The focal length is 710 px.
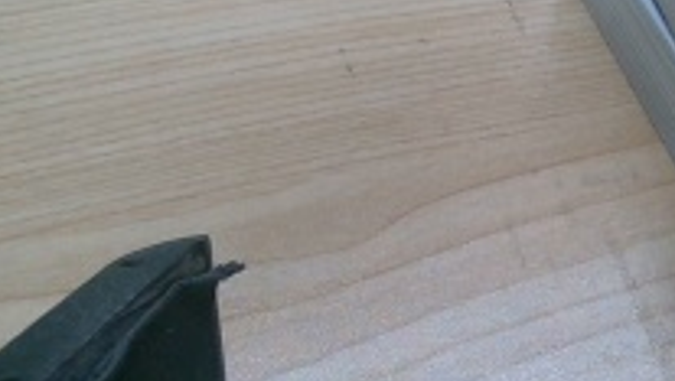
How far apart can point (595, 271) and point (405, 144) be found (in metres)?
0.048

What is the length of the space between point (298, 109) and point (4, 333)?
0.231 ft

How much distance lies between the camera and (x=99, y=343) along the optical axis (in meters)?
0.072

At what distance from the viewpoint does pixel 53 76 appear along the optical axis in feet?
0.557

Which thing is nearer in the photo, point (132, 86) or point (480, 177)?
point (480, 177)

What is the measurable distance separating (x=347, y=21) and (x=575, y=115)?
0.059 metres

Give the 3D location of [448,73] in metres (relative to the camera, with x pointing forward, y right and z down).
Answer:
(0.162, 0.026, -0.027)

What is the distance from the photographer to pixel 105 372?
7.0cm

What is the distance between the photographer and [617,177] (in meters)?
0.143

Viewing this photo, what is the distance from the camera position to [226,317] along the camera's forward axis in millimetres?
134

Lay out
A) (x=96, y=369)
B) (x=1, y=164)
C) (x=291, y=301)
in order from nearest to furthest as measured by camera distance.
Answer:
(x=96, y=369)
(x=291, y=301)
(x=1, y=164)

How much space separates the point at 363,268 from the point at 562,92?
0.203 ft

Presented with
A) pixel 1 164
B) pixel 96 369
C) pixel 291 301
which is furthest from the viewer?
pixel 1 164

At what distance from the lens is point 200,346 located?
0.090 metres

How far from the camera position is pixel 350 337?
13.0cm

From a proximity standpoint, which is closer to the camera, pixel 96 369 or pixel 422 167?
pixel 96 369

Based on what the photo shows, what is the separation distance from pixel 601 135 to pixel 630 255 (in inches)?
1.18

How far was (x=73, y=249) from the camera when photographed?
0.477 feet

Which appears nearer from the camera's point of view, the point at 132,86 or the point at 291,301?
the point at 291,301

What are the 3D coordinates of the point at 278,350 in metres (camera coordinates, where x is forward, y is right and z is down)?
(0.130, -0.010, 0.029)

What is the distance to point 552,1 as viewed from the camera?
0.563 ft

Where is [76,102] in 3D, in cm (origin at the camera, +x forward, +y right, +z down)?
(16.5, -5.5, -1.9)

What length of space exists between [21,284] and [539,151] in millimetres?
105
